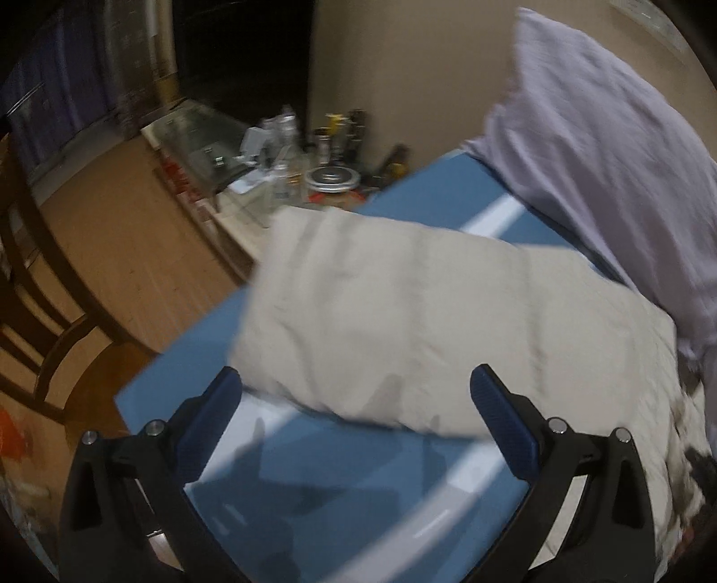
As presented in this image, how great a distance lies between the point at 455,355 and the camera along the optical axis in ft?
0.574

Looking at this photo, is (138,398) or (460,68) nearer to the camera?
(138,398)

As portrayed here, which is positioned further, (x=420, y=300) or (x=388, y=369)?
(x=420, y=300)

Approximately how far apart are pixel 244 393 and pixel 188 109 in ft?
5.830

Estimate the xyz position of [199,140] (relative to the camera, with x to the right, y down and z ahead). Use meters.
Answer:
(-0.679, -0.660, 0.915)

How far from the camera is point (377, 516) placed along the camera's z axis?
133 millimetres

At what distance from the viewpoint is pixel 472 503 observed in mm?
138

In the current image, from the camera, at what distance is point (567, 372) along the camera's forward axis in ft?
0.542

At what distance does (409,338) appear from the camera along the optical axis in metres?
0.176

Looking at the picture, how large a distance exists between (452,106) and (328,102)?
1.349 feet

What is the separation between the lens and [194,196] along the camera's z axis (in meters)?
1.117

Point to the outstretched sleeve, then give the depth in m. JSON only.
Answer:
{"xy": [403, 323], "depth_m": 0.179}

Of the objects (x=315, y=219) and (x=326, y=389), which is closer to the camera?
(x=326, y=389)

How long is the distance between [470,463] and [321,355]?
0.131 metres

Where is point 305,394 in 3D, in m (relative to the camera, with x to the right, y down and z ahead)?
(-0.030, 0.059, 0.151)

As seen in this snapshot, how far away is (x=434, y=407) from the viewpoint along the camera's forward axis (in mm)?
159

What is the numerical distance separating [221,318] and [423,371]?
152mm

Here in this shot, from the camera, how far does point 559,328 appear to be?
186 mm
